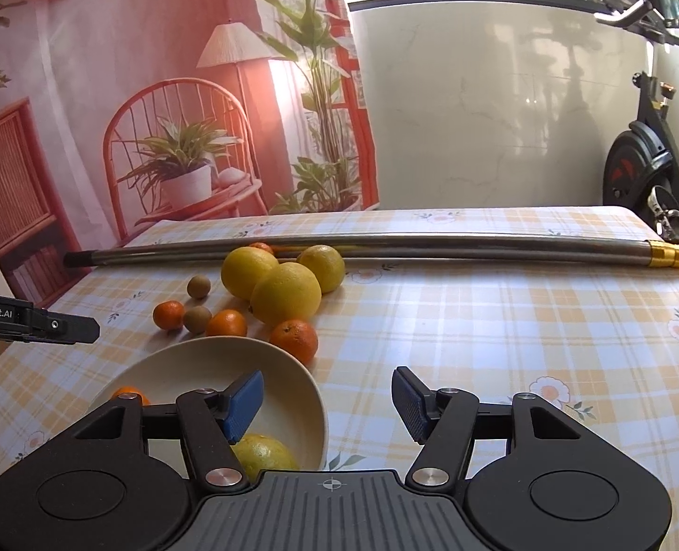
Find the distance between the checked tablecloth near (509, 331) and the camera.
About 25.7cm.

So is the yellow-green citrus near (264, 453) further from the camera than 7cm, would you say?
Yes.

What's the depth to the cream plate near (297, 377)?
About 22.7cm.

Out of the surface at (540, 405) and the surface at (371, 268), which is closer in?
The surface at (540, 405).

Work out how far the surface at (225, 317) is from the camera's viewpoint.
About 28.8cm.

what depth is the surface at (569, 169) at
About 117.9cm.

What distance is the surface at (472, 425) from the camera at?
About 7.5cm.

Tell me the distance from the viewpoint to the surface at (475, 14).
About 98.4cm.

